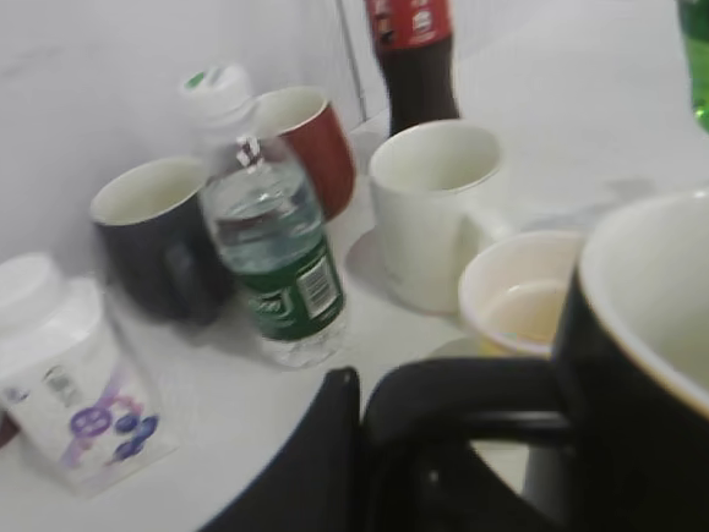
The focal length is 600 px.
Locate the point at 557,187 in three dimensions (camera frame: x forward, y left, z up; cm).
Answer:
(44.0, -14.9, 5.7)

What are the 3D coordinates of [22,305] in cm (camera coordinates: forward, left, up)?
(26.8, 14.5, -1.7)

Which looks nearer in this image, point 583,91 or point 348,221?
point 348,221

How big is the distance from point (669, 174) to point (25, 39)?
0.436 m

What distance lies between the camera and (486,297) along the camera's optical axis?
0.280 m

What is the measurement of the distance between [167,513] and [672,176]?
383mm

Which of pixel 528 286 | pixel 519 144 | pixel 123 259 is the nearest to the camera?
pixel 528 286

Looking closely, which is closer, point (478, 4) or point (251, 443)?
point (251, 443)

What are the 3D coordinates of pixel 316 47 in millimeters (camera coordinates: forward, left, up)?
(531, 34, 194)

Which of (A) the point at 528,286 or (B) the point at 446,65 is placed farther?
(B) the point at 446,65

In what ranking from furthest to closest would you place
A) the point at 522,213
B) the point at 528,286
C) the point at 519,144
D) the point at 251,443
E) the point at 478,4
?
1. the point at 478,4
2. the point at 519,144
3. the point at 522,213
4. the point at 251,443
5. the point at 528,286

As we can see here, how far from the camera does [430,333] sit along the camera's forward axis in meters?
0.357

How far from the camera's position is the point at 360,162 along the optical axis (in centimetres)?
53.9

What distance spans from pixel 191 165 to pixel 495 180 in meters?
0.207

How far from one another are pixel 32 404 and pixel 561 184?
36.2cm

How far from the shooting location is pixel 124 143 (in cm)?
44.7

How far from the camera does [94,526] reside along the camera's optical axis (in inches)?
12.10

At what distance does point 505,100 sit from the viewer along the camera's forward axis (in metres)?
0.562

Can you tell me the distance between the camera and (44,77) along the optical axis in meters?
0.396

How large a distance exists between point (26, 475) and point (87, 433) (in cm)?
7.6

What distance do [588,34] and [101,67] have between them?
18.99 inches

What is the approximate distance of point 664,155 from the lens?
44.1 cm

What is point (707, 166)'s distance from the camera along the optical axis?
1.376ft
